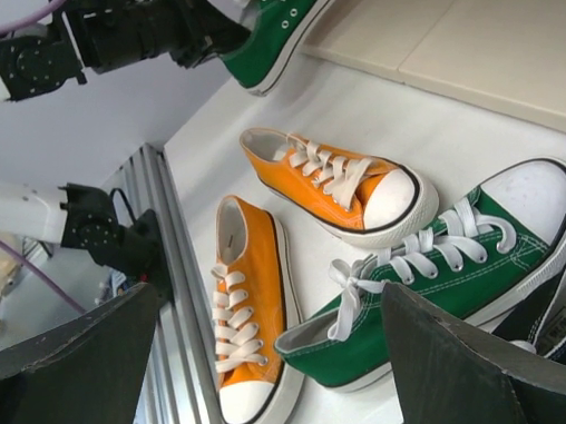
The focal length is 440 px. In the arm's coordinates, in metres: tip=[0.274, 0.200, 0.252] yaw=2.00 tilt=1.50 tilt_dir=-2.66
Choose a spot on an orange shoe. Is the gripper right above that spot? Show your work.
Orange shoe: pixel (245, 321)
Going straight down, the gripper lands at: (460, 419)
Gap right in the image ≈ -0.165 m
Gap up in the image ≈ 0.099 m
Image right, in the arm's axes = (cos(yaw), sin(yaw)) = (cos(2.00), sin(2.00)) = (-0.416, 0.909)
Image up, in the arm's axes = (-sin(yaw), cos(yaw)) = (-0.909, -0.416)
Move = gap right × image right + gap up × image up = -0.165 × (-0.416, 0.909) + 0.099 × (-0.909, -0.416) = (-0.021, -0.191) m
Goal = tip + move = (0.274, 0.200) + (-0.021, -0.191) = (0.253, 0.009) m
Length of the move = √((-0.021)² + (-0.191)²) = 0.192 m
Lined up (within 0.02 m)? 0.192 ≥ 0.02, so no
